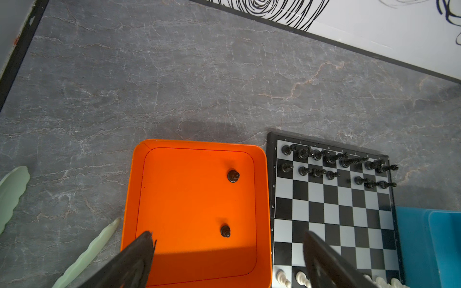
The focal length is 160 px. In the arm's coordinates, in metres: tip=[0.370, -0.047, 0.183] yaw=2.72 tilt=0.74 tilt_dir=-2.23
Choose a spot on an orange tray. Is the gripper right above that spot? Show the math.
Orange tray: at (185, 199)
Going straight down, the gripper lands at: (204, 208)
Error right in the image ≈ -0.032 m
Error up in the image ≈ 0.014 m
Image right, in the arm's axes = (cos(yaw), sin(yaw)) = (cos(2.72), sin(2.72)) = (-0.912, 0.409)
Image up, in the arm's axes = (-sin(yaw), cos(yaw)) = (-0.409, -0.912)
Move = error right × image right + error up × image up = -0.032 × (-0.912, 0.409) + 0.014 × (-0.409, -0.912) = (0.023, -0.026) m
Target = tip + move = (0.370, -0.047) + (0.023, -0.026) = (0.393, -0.073) m
Length of the move = √(0.023² + (-0.026)²) = 0.035 m
Lined up (within 0.02 m)? 0.035 ≥ 0.02, so no
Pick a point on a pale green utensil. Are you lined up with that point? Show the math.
Pale green utensil: at (87, 256)
Going straight down, the gripper lands at: (204, 208)
Error right in the image ≈ -0.140 m
Error up in the image ≈ -0.044 m
Image right, in the arm's axes = (cos(yaw), sin(yaw)) = (cos(2.72), sin(2.72)) = (-0.912, 0.409)
Image up, in the arm's axes = (-sin(yaw), cos(yaw)) = (-0.409, -0.912)
Move = error right × image right + error up × image up = -0.140 × (-0.912, 0.409) + (-0.044) × (-0.409, -0.912) = (0.146, -0.017) m
Target = tip + move = (0.370, -0.047) + (0.146, -0.017) = (0.516, -0.064) m
Length of the move = √(0.146² + (-0.017)²) = 0.147 m
Lined up (within 0.02 m)? 0.147 ≥ 0.02, so no
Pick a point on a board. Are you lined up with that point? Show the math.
Board: at (348, 212)
Going straight down, the gripper lands at: (204, 208)
Error right in the image ≈ 0.265 m
Error up in the image ≈ -0.011 m
Image right, in the arm's axes = (cos(yaw), sin(yaw)) = (cos(2.72), sin(2.72)) = (-0.912, 0.409)
Image up, in the arm's axes = (-sin(yaw), cos(yaw)) = (-0.409, -0.912)
Move = error right × image right + error up × image up = 0.265 × (-0.912, 0.409) + (-0.011) × (-0.409, -0.912) = (-0.237, 0.118) m
Target = tip + move = (0.370, -0.047) + (-0.237, 0.118) = (0.133, 0.071) m
Length of the move = √((-0.237)² + 0.118²) = 0.265 m
Lined up (within 0.02 m)? 0.265 ≥ 0.02, so no
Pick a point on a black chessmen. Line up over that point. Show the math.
Black chessmen: at (344, 163)
Going straight down, the gripper lands at: (204, 208)
Error right in the image ≈ 0.262 m
Error up in the image ≈ 0.073 m
Image right, in the arm's axes = (cos(yaw), sin(yaw)) = (cos(2.72), sin(2.72)) = (-0.912, 0.409)
Image up, in the arm's axes = (-sin(yaw), cos(yaw)) = (-0.409, -0.912)
Move = error right × image right + error up × image up = 0.262 × (-0.912, 0.409) + 0.073 × (-0.409, -0.912) = (-0.269, 0.041) m
Target = tip + move = (0.370, -0.047) + (-0.269, 0.041) = (0.101, -0.006) m
Length of the move = √((-0.269)² + 0.041²) = 0.272 m
Lined up already (within 0.02 m)? 0.272 ≥ 0.02, so no
